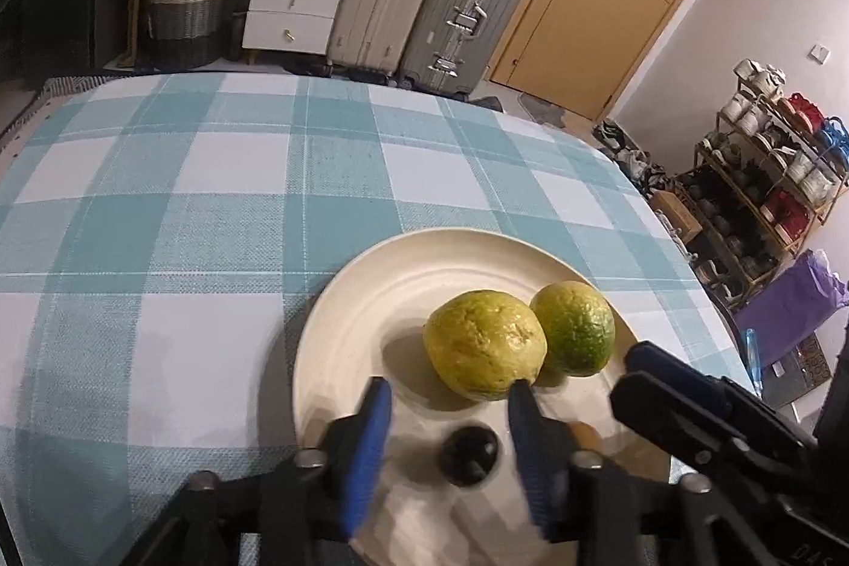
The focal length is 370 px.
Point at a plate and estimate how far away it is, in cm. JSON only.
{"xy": [468, 549], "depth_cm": 14.8}
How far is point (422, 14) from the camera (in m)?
1.302
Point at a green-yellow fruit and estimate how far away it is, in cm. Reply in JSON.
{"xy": [482, 340], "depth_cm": 16.5}
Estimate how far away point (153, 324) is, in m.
0.153
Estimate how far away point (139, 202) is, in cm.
18.7
